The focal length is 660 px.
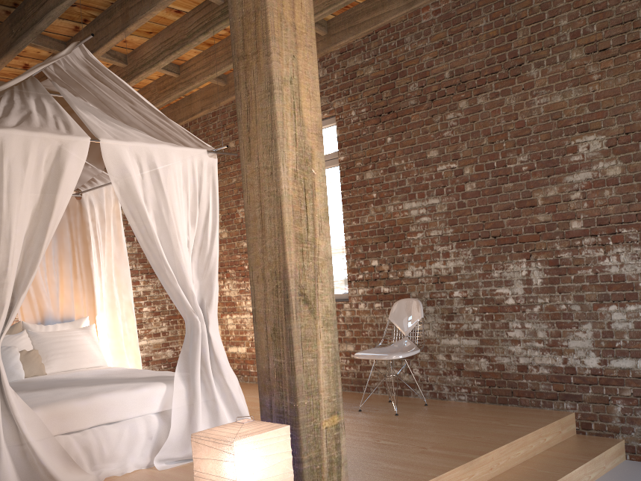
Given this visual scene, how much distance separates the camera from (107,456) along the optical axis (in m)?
4.08

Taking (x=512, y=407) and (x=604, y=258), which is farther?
(x=512, y=407)

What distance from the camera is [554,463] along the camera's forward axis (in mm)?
4009

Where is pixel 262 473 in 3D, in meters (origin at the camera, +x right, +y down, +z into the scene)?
(-0.24, 0.99, 2.74)

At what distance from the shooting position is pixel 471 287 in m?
5.30

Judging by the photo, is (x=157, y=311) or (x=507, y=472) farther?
(x=157, y=311)

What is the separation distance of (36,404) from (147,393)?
2.21 feet

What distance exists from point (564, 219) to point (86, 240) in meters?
4.35

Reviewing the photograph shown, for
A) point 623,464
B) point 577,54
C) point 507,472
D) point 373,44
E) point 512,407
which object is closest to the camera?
point 507,472

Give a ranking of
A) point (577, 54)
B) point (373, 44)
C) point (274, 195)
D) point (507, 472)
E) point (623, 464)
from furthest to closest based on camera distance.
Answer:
point (373, 44) > point (577, 54) > point (623, 464) > point (507, 472) > point (274, 195)

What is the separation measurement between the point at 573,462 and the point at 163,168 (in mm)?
3284

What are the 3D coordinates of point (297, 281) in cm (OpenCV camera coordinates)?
(-10, 18, 297)

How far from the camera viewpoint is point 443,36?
550 cm

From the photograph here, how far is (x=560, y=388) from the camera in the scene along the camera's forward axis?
474 cm

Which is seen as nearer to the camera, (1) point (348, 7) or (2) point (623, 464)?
(2) point (623, 464)

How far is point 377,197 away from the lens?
6032mm

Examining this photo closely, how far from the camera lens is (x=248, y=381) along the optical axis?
747 centimetres

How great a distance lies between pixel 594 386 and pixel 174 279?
10.0 feet

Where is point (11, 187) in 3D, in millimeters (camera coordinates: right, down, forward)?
(-1716, -285, 3810)

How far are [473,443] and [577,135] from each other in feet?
7.50

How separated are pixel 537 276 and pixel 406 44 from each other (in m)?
2.33

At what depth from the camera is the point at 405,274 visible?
5.81 m

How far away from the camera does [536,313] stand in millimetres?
4882
